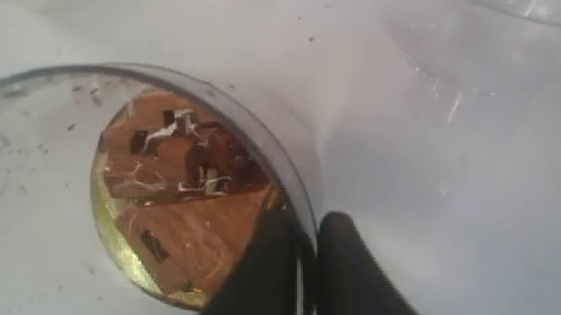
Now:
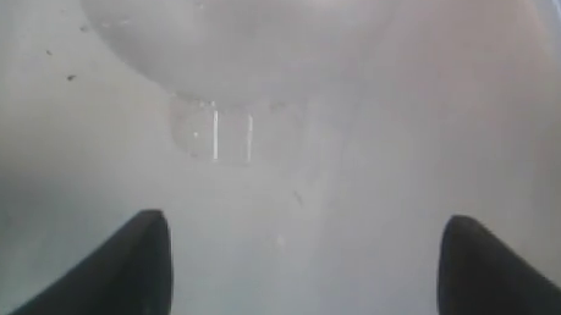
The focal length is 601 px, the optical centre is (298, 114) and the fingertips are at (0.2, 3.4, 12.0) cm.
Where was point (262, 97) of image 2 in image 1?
[480, 85]
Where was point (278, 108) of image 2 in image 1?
[483, 91]
